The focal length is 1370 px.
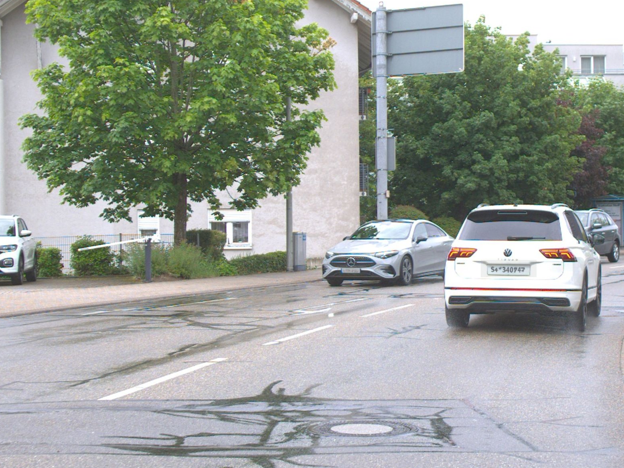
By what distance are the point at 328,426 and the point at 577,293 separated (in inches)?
285

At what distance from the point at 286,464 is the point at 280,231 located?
123 ft

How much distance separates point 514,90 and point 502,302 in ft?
113

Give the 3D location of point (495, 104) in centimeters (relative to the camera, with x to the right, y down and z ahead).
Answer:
(678, -475, 5067)

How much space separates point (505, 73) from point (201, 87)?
20.3 metres

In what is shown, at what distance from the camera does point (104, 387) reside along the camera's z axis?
11873 mm

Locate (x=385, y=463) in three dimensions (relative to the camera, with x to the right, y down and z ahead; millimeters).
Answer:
(455, 1406, 8485)

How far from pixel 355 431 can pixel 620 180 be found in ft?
174

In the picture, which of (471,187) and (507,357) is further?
(471,187)

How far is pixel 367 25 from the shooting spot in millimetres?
45698

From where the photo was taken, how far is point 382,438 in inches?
369

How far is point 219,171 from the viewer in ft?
107

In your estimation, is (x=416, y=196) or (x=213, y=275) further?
(x=416, y=196)

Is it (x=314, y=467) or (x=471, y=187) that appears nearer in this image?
(x=314, y=467)

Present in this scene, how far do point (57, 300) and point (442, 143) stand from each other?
28.1 metres

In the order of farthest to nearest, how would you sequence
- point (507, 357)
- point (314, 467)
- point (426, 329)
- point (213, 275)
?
1. point (213, 275)
2. point (426, 329)
3. point (507, 357)
4. point (314, 467)

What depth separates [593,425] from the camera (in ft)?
33.1

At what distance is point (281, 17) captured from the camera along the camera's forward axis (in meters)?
33.1

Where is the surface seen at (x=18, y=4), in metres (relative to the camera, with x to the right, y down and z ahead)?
(-9.54, -7.40, 44.60)

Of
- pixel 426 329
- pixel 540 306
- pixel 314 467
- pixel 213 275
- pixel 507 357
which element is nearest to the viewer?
pixel 314 467

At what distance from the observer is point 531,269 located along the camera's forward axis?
16.9 m

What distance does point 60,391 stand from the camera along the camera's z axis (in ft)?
39.1

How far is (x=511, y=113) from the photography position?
50.8 m
